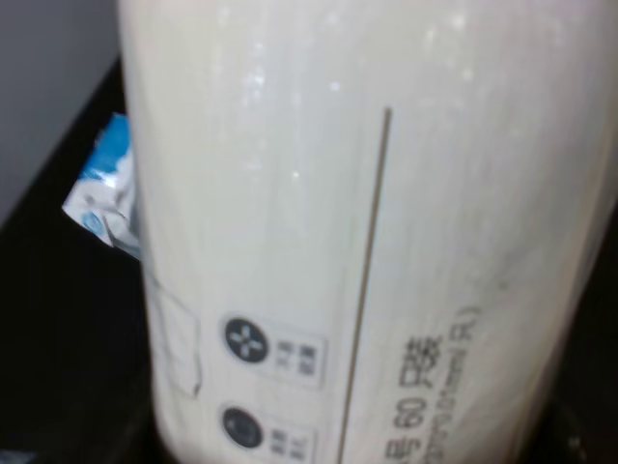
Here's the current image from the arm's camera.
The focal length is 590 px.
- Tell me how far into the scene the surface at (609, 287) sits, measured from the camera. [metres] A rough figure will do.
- 0.33 metres
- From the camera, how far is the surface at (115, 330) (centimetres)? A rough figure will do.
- 40 centimetres
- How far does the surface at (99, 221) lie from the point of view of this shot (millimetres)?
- 330 millimetres
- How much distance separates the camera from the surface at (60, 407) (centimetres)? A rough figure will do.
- 39 centimetres
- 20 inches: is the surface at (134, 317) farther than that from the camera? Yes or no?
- No
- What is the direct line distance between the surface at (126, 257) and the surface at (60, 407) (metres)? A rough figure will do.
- 0.11 metres
